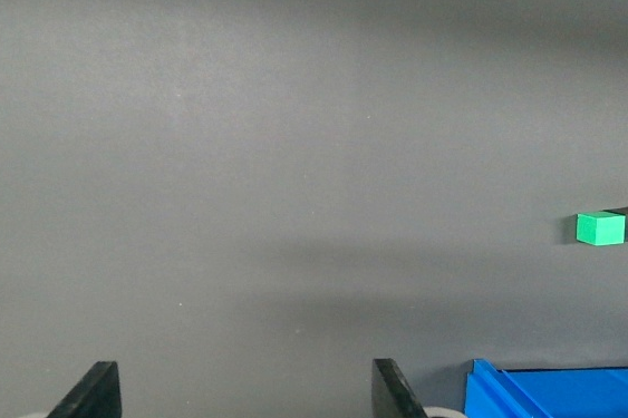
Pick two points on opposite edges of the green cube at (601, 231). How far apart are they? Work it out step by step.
True size ≈ 4.1 cm
Edge pixels: (601, 212), (601, 245)
Apparent size = 245 - 212 = 33 px
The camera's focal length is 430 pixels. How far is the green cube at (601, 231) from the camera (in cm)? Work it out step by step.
Depth = focal length × true size / apparent size = 430 × 4.1 / 33 = 53.4 cm
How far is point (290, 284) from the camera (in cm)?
56.7
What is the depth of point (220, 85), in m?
0.52
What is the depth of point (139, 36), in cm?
50.9
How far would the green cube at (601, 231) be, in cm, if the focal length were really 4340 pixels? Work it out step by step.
Depth = focal length × true size / apparent size = 4340 × 4.1 / 33 = 539.2 cm
